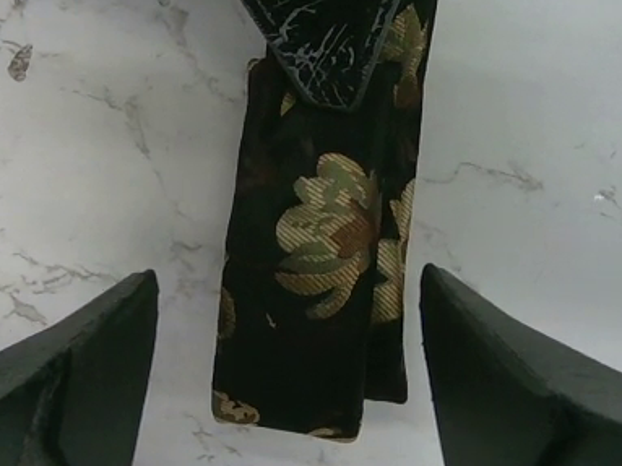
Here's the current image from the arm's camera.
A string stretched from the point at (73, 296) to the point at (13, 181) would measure 1.5 in.
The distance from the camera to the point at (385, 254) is 5.5 in.
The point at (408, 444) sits 7.2 in from the camera.
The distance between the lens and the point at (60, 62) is 6.8 in.
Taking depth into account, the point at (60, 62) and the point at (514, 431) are 5.8 in apart.
